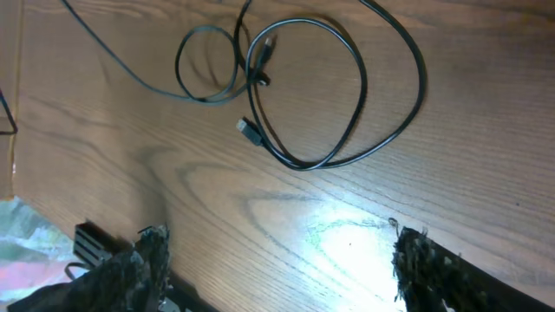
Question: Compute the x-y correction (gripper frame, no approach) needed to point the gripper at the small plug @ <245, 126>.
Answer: left 0.037 metres, then down 0.039 metres

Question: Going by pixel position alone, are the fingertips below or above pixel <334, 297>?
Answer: above

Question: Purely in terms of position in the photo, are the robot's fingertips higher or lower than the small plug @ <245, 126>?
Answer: lower

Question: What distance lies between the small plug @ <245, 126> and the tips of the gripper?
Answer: 0.255 metres

